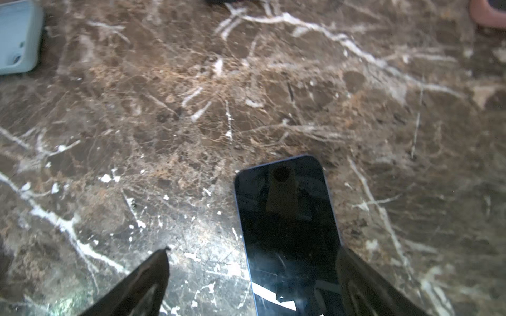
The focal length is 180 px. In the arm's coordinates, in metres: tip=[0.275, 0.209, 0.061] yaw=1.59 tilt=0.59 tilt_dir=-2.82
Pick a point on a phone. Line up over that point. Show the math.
Phone: at (290, 234)
Where the gripper would land: (263, 229)
Error right in the image: about 0.022 m
Error up in the image: about -0.001 m
Image right, in the arm's axes = (cos(yaw), sin(yaw)) = (cos(1.59), sin(1.59)) = (-0.019, 1.000)
Image up, in the arm's axes = (-sin(yaw), cos(yaw)) = (-1.000, -0.019)
Move = error right * image right + error up * image up = 0.022 * (-0.019, 1.000) + (-0.001) * (-1.000, -0.019) = (0.001, 0.022) m
New position = tip + move = (0.275, 0.209) + (0.001, 0.022) = (0.276, 0.231) m
Distance to move = sqrt(0.001^2 + 0.022^2) = 0.022 m
Already lined up (within 0.02 m)? 0.022 >= 0.02, so no
